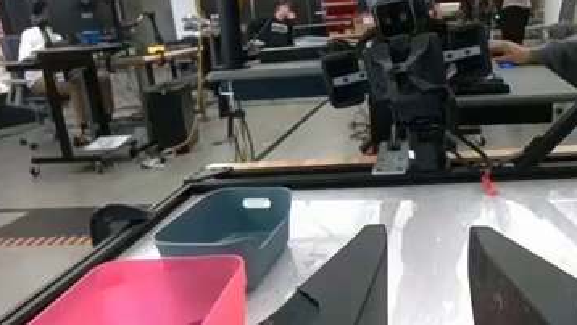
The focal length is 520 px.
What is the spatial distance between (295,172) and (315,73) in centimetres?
32.2

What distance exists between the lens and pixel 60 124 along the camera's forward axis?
4.439 m

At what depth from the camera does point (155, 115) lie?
4.503m

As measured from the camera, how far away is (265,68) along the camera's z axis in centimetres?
115.5

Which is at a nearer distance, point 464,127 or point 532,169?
point 532,169

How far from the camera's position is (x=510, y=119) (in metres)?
0.994

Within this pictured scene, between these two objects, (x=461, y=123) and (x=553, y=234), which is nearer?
(x=553, y=234)

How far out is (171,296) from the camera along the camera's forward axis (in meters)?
0.456

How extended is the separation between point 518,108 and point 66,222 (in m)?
3.020

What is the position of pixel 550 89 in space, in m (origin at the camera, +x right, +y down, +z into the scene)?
(0.539, -0.152, 1.002)

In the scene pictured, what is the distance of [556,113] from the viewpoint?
0.972m

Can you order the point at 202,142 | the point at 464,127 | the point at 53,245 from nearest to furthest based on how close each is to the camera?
the point at 464,127, the point at 53,245, the point at 202,142

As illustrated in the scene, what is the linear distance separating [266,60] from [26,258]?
86.62 inches

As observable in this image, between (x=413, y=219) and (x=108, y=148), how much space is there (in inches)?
163.39

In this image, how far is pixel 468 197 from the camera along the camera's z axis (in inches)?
26.25

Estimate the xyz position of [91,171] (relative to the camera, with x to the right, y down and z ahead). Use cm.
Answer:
(-153.1, 6.8, 446.9)

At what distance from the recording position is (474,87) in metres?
1.013

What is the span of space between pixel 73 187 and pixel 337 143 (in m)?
1.949

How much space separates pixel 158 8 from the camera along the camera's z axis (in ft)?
17.952

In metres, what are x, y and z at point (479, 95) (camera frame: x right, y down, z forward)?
(0.387, -0.136, 1.012)

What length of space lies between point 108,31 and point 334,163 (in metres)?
4.061

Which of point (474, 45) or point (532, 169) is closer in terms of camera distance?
point (474, 45)

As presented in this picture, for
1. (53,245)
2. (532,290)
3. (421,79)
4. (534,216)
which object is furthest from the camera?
(53,245)
